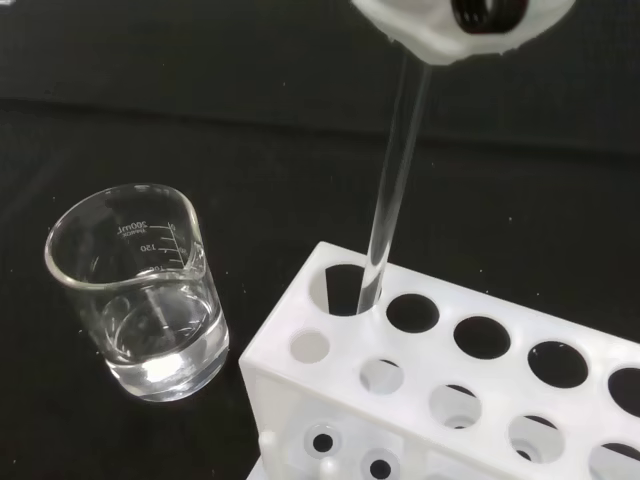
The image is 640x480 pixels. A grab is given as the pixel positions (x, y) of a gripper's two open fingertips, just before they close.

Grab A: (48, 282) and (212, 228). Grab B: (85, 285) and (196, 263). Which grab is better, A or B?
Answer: A

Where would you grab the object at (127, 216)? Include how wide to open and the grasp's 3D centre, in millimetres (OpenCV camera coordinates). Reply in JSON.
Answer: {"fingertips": [[44, 311], [225, 239]], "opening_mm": 90, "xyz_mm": [-90, 16, 300]}

